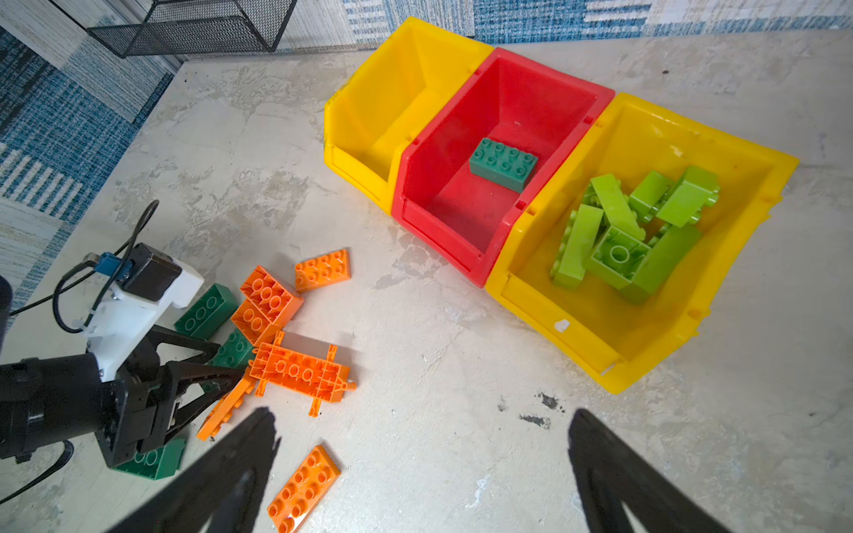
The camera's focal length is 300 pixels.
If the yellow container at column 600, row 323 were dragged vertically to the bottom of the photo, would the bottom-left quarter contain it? No.
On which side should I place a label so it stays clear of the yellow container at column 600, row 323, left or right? Left.
